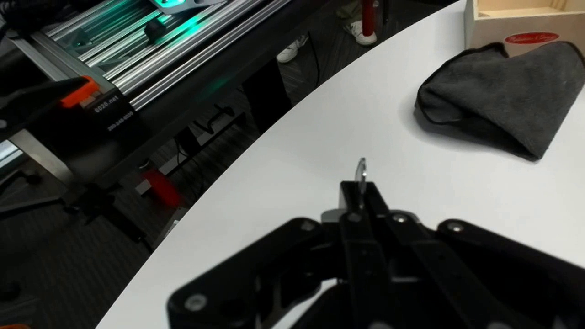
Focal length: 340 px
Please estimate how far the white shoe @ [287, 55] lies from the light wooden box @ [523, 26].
Around 1589 mm.

